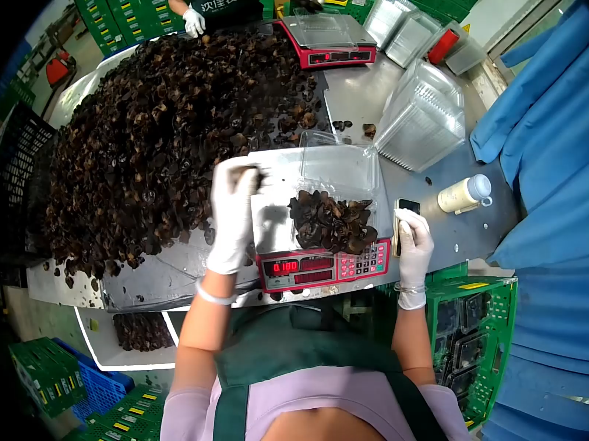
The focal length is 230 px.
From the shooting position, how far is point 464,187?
0.479 meters

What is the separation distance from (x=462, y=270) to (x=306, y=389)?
0.836 meters

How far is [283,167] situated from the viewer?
1.527ft

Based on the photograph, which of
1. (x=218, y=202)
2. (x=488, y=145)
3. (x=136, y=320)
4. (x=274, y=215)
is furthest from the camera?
(x=136, y=320)

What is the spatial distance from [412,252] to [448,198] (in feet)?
1.221

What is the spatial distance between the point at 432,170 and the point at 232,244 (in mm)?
655

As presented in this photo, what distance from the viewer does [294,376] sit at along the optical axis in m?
0.200

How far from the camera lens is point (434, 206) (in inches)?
23.66

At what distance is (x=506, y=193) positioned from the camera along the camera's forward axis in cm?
67.1

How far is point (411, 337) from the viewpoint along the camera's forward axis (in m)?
0.324

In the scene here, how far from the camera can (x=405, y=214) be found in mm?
339

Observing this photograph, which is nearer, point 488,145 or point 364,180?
point 364,180

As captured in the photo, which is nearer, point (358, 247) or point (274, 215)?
point (358, 247)

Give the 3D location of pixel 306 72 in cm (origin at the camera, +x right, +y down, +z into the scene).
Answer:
(2.9, -49.6, 64.2)

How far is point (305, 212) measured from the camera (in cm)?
40.3

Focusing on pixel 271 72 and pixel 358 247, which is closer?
pixel 358 247

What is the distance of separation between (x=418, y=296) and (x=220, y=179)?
0.364m

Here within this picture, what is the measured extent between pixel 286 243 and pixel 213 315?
0.621 ft

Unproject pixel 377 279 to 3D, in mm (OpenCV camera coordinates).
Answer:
(212, 153, 541)

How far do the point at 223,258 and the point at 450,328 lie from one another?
2.325ft

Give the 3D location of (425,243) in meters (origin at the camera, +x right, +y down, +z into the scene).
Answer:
(0.204, 0.035, 0.310)

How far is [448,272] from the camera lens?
72.4cm

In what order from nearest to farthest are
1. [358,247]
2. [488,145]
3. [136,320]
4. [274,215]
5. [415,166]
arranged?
[358,247] → [274,215] → [415,166] → [488,145] → [136,320]
